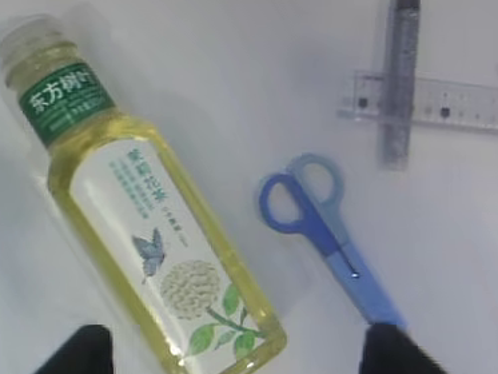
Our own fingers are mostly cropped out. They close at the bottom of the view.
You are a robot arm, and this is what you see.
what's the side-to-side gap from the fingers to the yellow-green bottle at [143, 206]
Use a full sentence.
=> Measured sideways from the fingers, the position of the yellow-green bottle at [143, 206] is 4.2 cm to the left.
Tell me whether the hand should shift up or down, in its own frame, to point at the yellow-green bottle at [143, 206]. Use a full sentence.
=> To aim directly at the yellow-green bottle at [143, 206], the end effector must shift, in its own frame, down.
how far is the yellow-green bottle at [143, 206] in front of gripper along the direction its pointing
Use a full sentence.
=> The yellow-green bottle at [143, 206] lies ahead of the gripper tips, along the gripper axis, by 17.7 cm.
